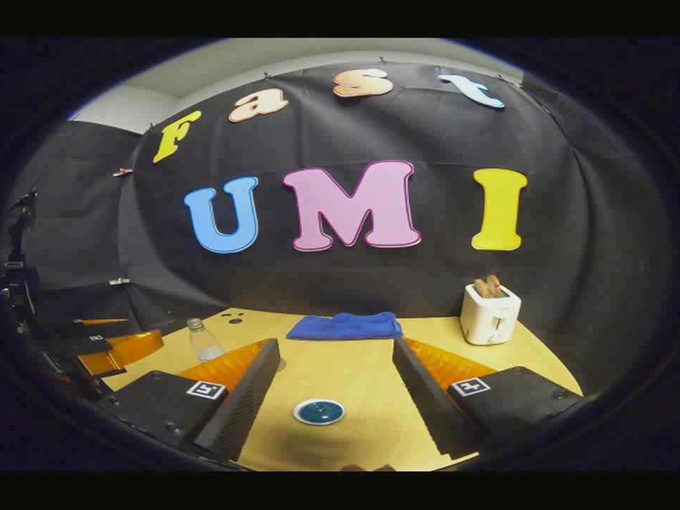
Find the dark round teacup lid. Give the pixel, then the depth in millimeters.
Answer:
(319, 411), 351 millimeters

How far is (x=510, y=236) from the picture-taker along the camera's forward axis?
0.551m

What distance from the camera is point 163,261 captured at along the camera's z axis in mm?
888

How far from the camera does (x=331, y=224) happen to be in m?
0.674

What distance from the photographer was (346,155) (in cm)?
61.4

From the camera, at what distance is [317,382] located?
46.8cm

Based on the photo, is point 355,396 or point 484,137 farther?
point 484,137

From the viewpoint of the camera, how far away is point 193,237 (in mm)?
800

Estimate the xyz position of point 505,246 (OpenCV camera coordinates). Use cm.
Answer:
(51.2, -3.5, 56.6)

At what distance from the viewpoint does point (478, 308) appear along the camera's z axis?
1.670 ft

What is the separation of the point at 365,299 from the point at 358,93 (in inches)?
30.81

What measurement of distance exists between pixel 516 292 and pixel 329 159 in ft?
2.613

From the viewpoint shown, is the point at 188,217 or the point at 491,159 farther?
the point at 188,217

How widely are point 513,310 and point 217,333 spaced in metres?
0.971

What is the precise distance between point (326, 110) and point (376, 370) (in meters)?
0.870

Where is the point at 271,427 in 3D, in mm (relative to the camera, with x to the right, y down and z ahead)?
(-130, 380, 302)

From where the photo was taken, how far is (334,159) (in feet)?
2.047

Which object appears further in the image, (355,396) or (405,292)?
(405,292)
